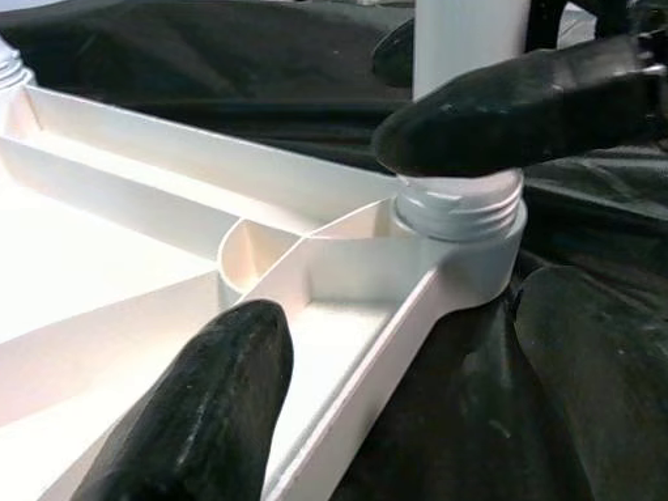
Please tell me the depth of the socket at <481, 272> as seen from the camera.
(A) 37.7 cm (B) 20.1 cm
(B)
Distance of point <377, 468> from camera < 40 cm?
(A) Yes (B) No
(A)
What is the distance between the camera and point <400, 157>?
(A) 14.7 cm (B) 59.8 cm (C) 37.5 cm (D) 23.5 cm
(A)
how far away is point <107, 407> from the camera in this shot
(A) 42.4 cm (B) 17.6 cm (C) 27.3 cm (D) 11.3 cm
(B)
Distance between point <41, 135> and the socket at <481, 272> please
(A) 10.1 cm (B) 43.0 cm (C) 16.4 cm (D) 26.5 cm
(D)
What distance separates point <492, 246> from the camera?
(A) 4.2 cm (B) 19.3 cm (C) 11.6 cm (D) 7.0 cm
(B)
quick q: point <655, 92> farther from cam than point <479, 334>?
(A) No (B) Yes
(A)
